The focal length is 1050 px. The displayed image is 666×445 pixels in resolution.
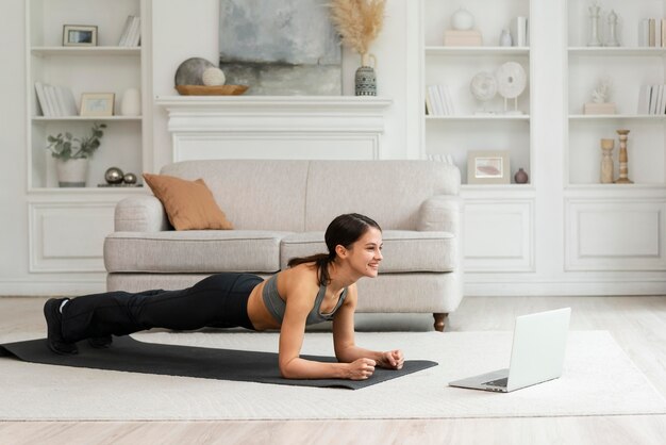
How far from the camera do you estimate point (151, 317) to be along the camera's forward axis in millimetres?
3486

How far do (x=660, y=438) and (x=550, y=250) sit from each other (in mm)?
3953

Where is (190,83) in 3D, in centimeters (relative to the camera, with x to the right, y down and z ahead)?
(-85, -83, 632)

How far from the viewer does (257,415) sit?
273cm

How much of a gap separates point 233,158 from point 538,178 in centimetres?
185

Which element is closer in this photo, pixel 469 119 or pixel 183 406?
pixel 183 406

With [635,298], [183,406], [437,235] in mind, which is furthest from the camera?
[635,298]

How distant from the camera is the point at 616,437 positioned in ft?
8.19

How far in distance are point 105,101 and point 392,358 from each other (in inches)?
156

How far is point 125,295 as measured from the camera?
3588 mm

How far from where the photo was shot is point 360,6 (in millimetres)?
6250

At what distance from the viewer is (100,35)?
6.77 metres

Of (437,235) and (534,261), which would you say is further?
(534,261)

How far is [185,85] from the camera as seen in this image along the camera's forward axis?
6.24 m

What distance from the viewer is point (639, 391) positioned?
9.95ft

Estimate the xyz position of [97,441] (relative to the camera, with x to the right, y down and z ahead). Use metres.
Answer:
(-0.56, 0.52, 2.49)

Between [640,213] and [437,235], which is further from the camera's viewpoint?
[640,213]

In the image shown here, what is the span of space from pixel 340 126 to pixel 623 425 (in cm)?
389

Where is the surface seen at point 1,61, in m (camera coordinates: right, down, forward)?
(-2.06, -1.00, 6.54)

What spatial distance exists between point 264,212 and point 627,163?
2471mm

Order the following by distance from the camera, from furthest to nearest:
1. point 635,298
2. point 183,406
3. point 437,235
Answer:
point 635,298
point 437,235
point 183,406

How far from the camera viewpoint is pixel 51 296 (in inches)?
254

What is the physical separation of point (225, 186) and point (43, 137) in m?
1.94
